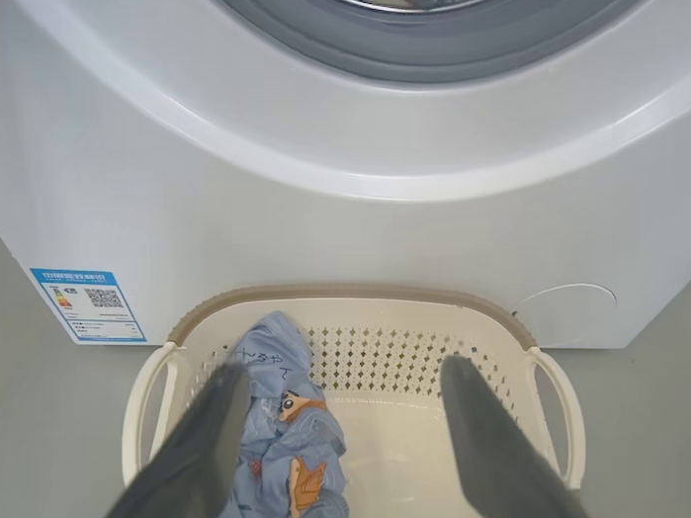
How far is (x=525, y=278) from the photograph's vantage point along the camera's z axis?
1.176 feet

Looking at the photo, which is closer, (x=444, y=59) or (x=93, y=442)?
(x=444, y=59)

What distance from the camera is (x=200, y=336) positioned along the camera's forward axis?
1.087ft

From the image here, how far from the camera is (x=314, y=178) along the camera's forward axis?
299 millimetres

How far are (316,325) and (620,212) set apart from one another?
0.224 meters

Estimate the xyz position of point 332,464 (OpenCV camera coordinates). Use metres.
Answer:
(-0.009, 0.154, 0.354)

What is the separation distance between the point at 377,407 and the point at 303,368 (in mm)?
78

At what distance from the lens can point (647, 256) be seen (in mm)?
340

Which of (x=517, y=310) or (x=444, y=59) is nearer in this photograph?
(x=444, y=59)

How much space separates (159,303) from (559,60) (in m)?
0.319

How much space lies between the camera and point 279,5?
26.5 centimetres

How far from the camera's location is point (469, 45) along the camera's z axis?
278mm

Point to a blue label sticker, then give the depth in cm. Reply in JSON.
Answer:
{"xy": [86, 305], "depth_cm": 37.6}

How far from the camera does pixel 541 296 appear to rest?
372 millimetres

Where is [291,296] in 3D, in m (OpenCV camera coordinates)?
(-0.039, 0.027, 0.350)

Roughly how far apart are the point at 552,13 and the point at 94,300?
1.193ft

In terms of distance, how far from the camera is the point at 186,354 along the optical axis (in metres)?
0.323
